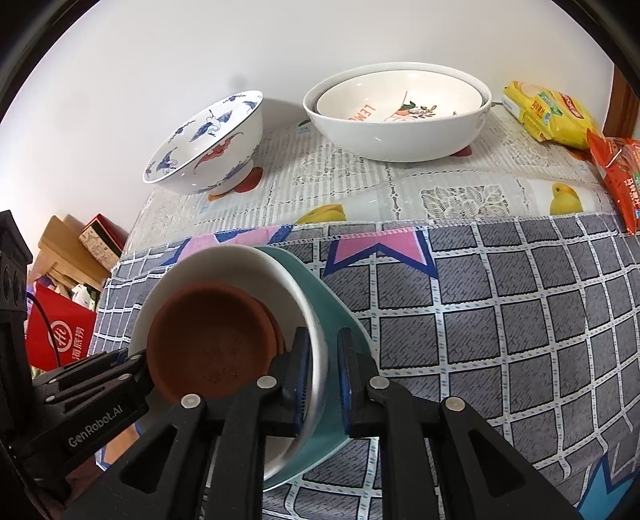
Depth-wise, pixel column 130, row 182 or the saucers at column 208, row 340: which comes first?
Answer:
the saucers at column 208, row 340
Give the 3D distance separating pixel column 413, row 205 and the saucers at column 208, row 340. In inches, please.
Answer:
6.9in
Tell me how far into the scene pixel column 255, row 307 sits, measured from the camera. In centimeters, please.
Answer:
11.8cm
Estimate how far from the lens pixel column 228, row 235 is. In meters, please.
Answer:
0.222m
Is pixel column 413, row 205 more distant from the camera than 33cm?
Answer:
no
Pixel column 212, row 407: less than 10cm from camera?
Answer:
yes
